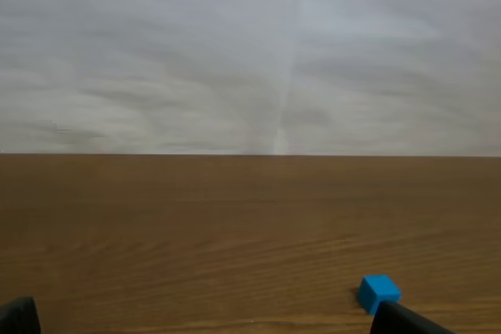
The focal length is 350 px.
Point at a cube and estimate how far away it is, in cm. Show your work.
Position in the image: (378, 289)
Opposite edges: (359, 301), (392, 282)
Span in the image = √((392 - 359)² + (301 - 282)²) = 38 px
Real span ≈ 3.7 cm
Depth = focal length · real span / span in the image = 350 · 3.7 / 38 = 34.1 cm
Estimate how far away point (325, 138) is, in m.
0.69
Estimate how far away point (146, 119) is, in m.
0.62
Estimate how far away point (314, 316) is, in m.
0.33
